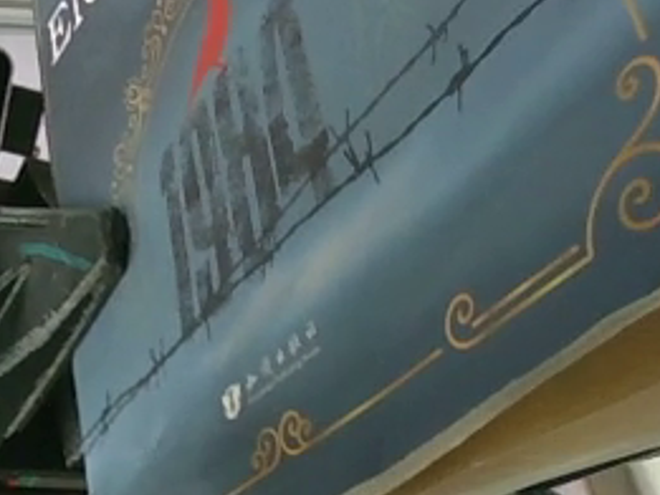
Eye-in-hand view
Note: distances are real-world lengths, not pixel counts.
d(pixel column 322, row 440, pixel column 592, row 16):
6.0 centimeters
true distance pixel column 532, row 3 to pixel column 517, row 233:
2.4 centimeters
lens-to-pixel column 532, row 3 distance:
11.0 centimeters
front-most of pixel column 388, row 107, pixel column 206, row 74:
pixel column 388, row 107
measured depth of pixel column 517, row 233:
10.7 centimeters
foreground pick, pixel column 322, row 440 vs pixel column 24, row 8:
pixel column 322, row 440
